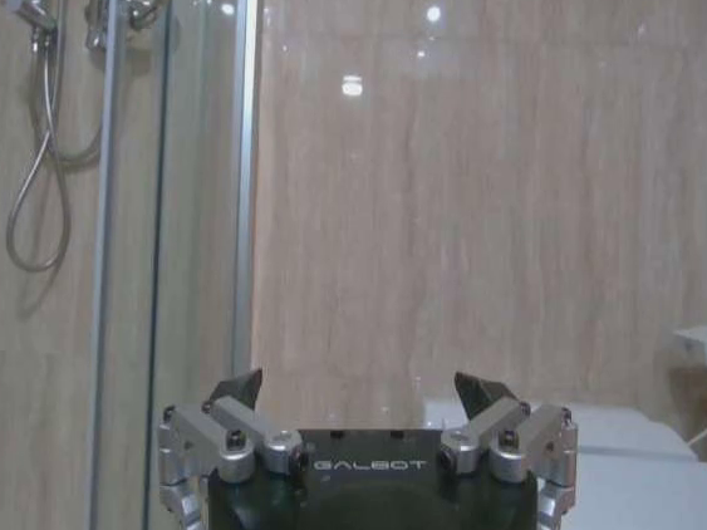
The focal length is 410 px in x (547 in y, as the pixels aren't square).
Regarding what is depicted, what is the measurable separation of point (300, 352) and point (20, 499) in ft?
2.245

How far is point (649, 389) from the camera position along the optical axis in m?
0.912

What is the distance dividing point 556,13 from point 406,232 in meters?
0.522

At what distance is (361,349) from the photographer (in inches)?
37.11

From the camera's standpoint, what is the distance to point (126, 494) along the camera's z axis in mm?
536

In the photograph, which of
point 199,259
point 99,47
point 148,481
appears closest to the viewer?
point 148,481

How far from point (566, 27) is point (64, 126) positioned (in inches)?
46.71

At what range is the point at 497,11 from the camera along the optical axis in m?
0.946

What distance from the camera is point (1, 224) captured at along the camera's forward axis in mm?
927

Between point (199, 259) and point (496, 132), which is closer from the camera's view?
point (199, 259)

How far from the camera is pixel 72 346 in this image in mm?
921

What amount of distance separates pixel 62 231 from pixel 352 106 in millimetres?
710

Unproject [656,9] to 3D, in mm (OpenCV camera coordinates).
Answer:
(705, -448, 956)

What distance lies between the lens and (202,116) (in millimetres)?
729

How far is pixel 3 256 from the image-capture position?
925mm

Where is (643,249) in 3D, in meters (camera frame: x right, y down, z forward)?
(0.660, -0.027, 0.941)

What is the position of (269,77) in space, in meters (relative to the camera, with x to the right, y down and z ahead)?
(-0.204, -0.335, 0.960)

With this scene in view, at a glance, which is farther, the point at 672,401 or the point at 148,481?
the point at 672,401

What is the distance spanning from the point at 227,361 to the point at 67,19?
70.9 cm

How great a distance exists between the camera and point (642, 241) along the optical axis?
943 mm

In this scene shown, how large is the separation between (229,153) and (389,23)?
0.437 m

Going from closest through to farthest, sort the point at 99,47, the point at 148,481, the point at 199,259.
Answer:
the point at 148,481 → the point at 199,259 → the point at 99,47
